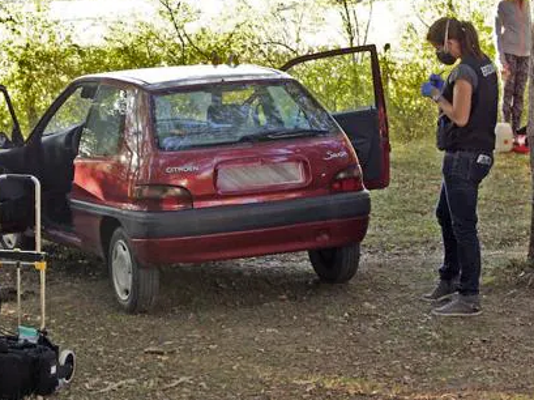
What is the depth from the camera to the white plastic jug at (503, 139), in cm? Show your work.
Edge pixels: (504, 122), (504, 152)
Actual size across the view ~ 26.7 cm
Apparent size = 152 - 122 = 30 px
Focal length ~ 1320 px
Distance from the camera = focal length * actual size / apparent size = 1320 * 26.7 / 30 = 1174.8 cm
